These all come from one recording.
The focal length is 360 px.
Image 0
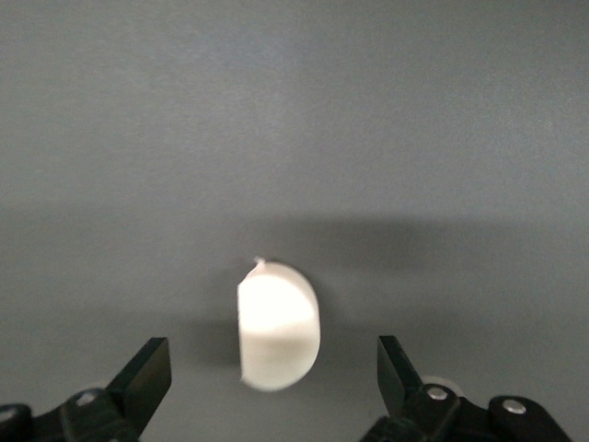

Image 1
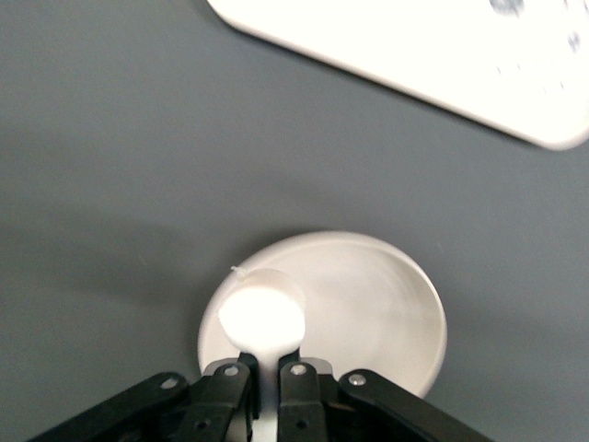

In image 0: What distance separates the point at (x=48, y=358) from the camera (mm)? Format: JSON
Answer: {"answer_mm": 218}
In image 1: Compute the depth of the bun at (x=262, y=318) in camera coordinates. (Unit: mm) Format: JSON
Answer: {"answer_mm": 128}
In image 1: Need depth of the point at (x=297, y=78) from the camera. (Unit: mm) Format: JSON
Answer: {"answer_mm": 244}
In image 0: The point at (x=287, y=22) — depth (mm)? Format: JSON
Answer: {"answer_mm": 190}
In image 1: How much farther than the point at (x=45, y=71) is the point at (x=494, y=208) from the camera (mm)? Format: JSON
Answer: {"answer_mm": 63}
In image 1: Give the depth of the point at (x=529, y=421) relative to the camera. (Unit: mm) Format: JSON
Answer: {"answer_mm": 365}
